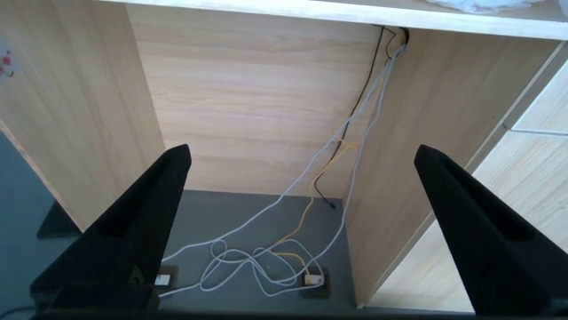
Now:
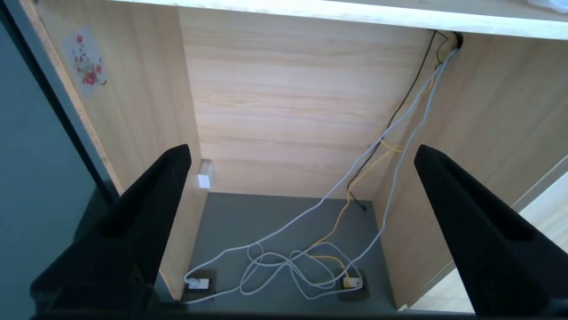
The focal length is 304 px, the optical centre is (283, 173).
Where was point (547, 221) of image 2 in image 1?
hidden
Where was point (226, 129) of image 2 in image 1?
[187, 126]
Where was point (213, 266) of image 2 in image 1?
[174, 262]
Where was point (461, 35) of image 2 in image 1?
[407, 30]
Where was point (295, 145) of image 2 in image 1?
[258, 142]
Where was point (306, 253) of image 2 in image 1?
[270, 250]
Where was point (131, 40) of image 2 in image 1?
[56, 34]
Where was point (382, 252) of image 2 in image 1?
[347, 250]
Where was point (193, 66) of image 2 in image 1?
[146, 62]
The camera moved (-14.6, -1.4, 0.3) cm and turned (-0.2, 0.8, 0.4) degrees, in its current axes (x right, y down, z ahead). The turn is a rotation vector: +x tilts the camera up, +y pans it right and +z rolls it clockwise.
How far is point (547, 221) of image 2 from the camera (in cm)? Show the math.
In image 1: hidden, so can't triangulate
Depth by eye ≈ 58.3 cm
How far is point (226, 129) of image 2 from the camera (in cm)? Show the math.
In image 1: (187, 126)
Lens distortion: small
Corrected for the turn = (187, 126) rotated by (0.2, -0.8, -0.4) degrees = (182, 125)
Shift in x = 182 - 226 = -44 px
Pixels from centre = 182 - 283 = -101 px
Depth = (focal length · move right - pixels from centre · move ahead) / shift = (304 · (-14.6) - (-101) · 0.3) / (-44) = (-4438.4 - (-30.3)) / (-44) = -4408.1 / (-44) = 100.2 cm
